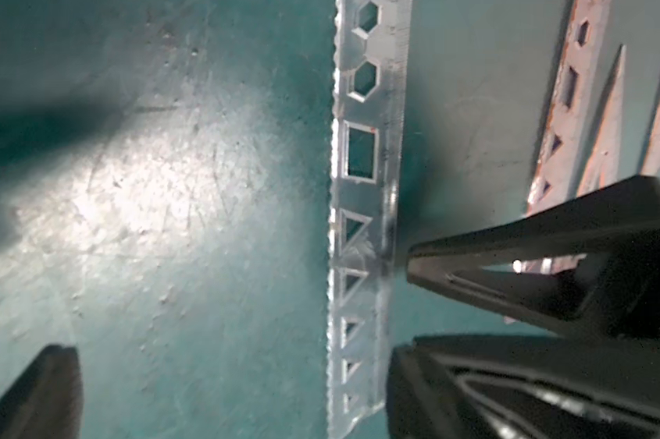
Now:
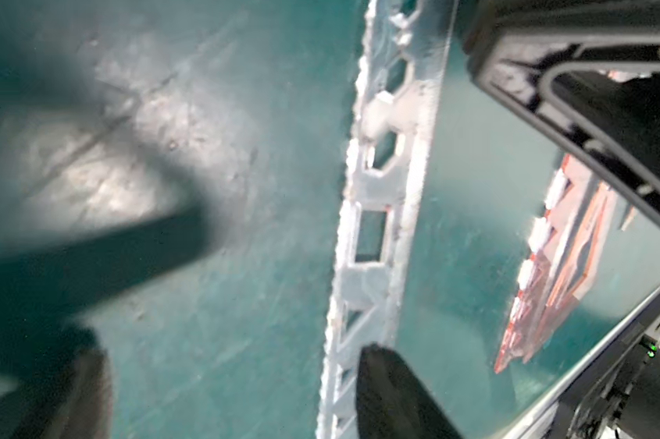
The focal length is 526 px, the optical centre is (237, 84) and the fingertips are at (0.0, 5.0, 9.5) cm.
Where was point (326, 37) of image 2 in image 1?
out of view
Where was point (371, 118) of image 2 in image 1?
[350, 49]
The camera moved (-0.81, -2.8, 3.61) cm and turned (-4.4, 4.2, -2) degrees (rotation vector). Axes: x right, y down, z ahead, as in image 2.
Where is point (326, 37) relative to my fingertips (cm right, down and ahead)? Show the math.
Same point in image 1: out of view, so can't triangulate
Depth by eye ≈ 10.6 cm
Right of the camera = (x - centre x) × depth / focal length = (326 - 237) × 10.6 / 526 = 1.8 cm
Down from the camera = (y - centre y) × depth / focal length = (37 - 84) × 10.6 / 526 = -0.9 cm
Offset = (right, down, depth) - fingertips = (1.8, -0.9, 10.6) - (0.0, 5.0, 9.5) = (1.8, -5.9, 1.1) cm
Between the fingers? no
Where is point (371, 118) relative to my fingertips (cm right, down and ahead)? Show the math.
Same point in image 1: (350, 49)
Lens distortion: small
With the camera's turn undone = (350, 49) rotated by (4.4, -4.2, 2) degrees = (313, 12)
Shift in y = 12 - 118 = -106 px
Pixels from centre = 12 - 84 = -72 px
Depth = (focal length × move down - pixels from centre × move ahead) / shift = (526 × (-2.8) - (-72) × 3.61) / (-106) = (-1472.8 - (-259.92)) / (-106) = -1212.88 / (-106) = 11.4 cm
Right of the camera = (x - centre x) × depth / focal length = (371 - 237) × 11.4 / 526 = 2.9 cm
Down from the camera = (y - centre y) × depth / focal length = (118 - 84) × 11.4 / 526 = 0.7 cm
Offset = (right, down, depth) - fingertips = (2.9, 0.7, 11.4) - (0.0, 5.0, 9.5) = (2.9, -4.3, 1.9) cm
Between the fingers? no
